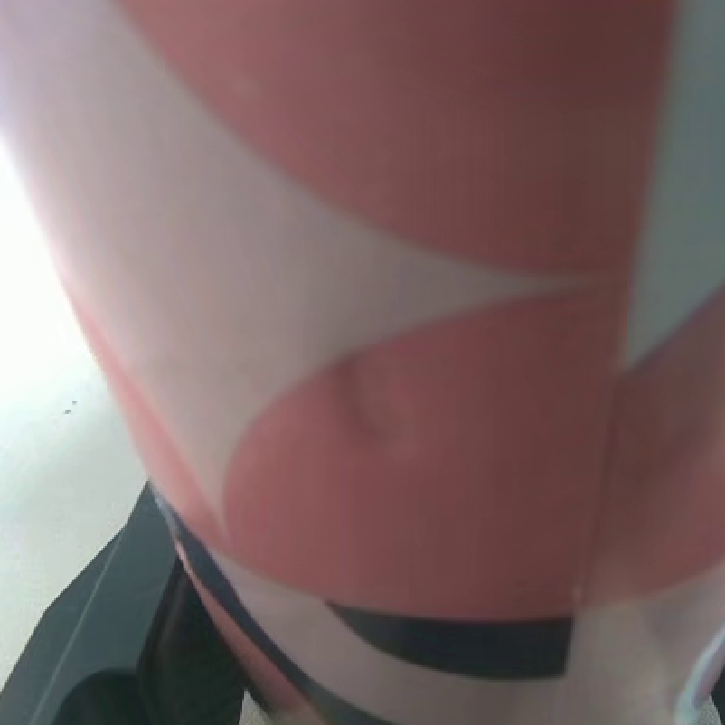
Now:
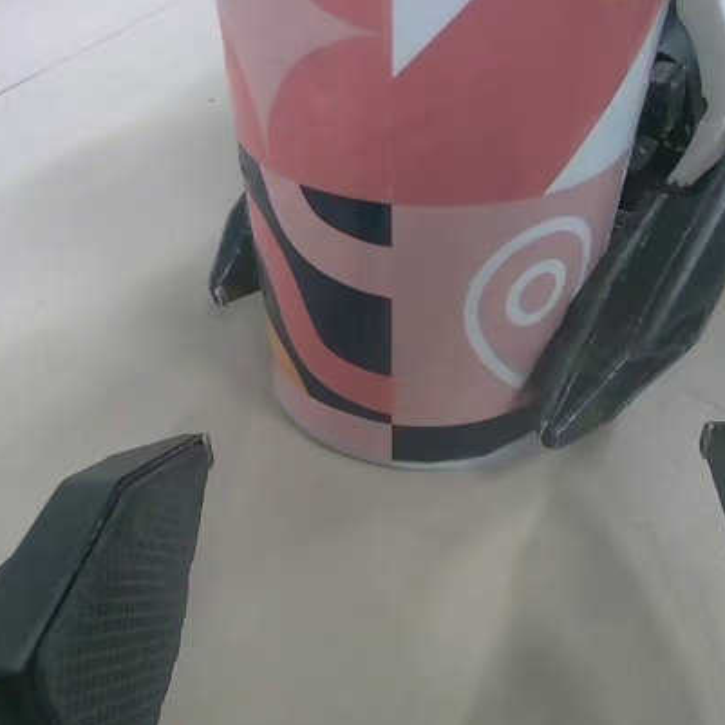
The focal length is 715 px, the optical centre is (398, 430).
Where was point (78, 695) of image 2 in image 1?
on the gripper
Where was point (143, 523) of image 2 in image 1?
on the gripper
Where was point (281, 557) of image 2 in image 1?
out of view
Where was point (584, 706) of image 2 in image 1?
out of view
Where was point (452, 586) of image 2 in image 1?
out of view
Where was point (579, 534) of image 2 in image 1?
out of view
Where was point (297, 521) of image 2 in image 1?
out of view
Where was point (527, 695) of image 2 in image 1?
out of view
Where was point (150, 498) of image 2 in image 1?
on the gripper
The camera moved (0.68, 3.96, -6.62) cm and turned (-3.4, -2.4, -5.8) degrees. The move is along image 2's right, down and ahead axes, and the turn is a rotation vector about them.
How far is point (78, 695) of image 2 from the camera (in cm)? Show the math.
Same point in image 1: it moves with the camera, so can't triangulate
Depth by eye: about 6.2 cm
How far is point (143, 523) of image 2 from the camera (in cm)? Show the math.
Same point in image 1: it moves with the camera, so can't triangulate
Depth by eye: about 7.7 cm
